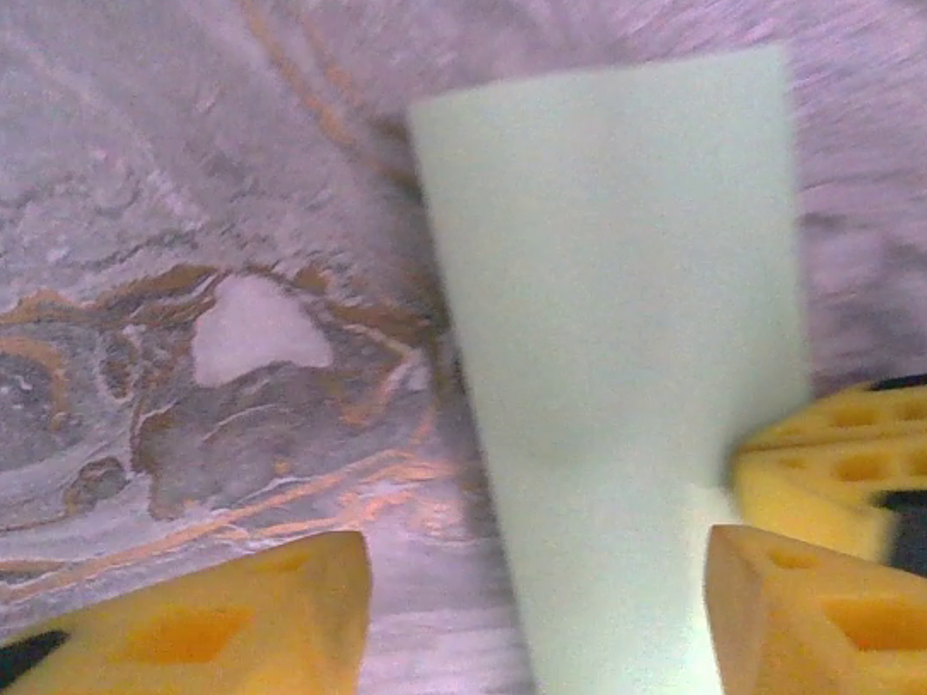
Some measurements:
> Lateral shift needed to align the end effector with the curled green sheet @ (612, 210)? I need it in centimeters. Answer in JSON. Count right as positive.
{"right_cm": 1.5}
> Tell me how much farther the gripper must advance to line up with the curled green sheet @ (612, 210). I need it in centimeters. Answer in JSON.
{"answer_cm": 5.9}
